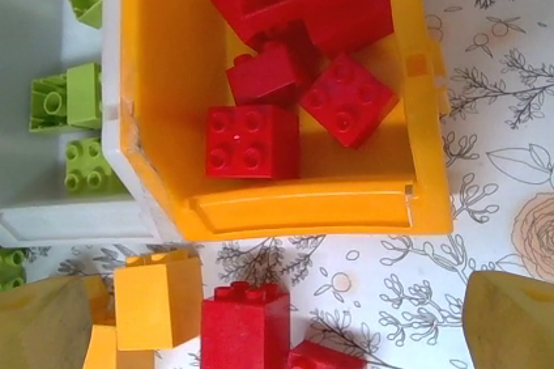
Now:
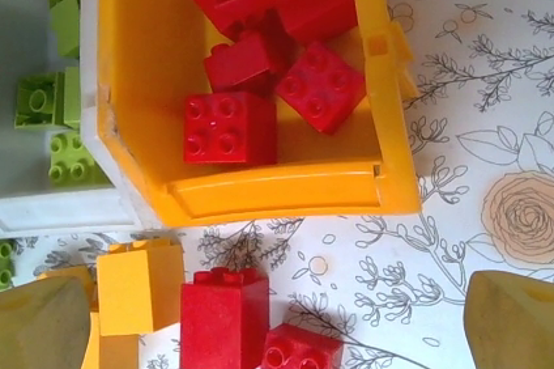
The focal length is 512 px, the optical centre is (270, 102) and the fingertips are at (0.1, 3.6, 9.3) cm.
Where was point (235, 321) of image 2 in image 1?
[258, 340]
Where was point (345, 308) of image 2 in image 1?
[369, 326]
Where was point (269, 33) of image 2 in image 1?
[294, 44]
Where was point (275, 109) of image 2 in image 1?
[297, 121]
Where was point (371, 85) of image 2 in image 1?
[410, 106]
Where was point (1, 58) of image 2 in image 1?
[17, 61]
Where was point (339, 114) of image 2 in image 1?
[365, 129]
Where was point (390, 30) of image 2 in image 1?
[428, 48]
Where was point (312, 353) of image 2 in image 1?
out of view
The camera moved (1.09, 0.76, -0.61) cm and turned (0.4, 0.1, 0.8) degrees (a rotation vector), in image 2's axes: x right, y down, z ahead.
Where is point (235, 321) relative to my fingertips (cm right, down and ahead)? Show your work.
Same point in image 1: (258, 340)
Lens distortion: small
Corrected for the turn = (258, 340) rotated by (-0.4, -0.1, -0.8) degrees = (260, 345)
Parallax in x = 260 - 235 = 25 px
Pixels from centre = 260 - 270 = -10 px
Depth = (focal length * move right - pixels from centre * move ahead) / parallax = (512 * 1.09 - (-10) * (-0.61)) / 25 = (558.08 - 6.1) / 25 = 551.98 / 25 = 22.1 cm
Right of the camera = (x - centre x) * depth / focal length = (235 - 270) * 22.1 / 512 = -1.5 cm
Down from the camera = (y - centre y) * depth / focal length = (321 - 102) * 22.1 / 512 = 9.5 cm
Offset = (right, down, depth) - fingertips = (-1.5, 9.5, 22.1) - (0.1, 3.6, 9.3) = (-1.6, 5.9, 12.8) cm
If I closed now, would that point be between the fingertips? no
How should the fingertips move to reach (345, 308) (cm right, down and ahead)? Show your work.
Same point in image 1: (369, 326)
Lens distortion: small
Corrected for the turn = (369, 326) rotated by (-0.4, -0.1, -0.8) degrees = (372, 329)
Parallax in x = 372 - 345 = 27 px
Pixels from centre = 372 - 270 = 102 px
Depth = (focal length * move right - pixels from centre * move ahead) / parallax = (512 * 1.09 - 102 * (-0.61)) / 27 = (558.08 - (-62.22)) / 27 = 620.3 / 27 = 23.0 cm
Right of the camera = (x - centre x) * depth / focal length = (345 - 270) * 23.0 / 512 = 3.4 cm
Down from the camera = (y - centre y) * depth / focal length = (308 - 102) * 23.0 / 512 = 9.3 cm
Offset = (right, down, depth) - fingertips = (3.4, 9.3, 23.0) - (0.1, 3.6, 9.3) = (3.3, 5.7, 13.7) cm
If I closed now, would that point be between the fingertips? no
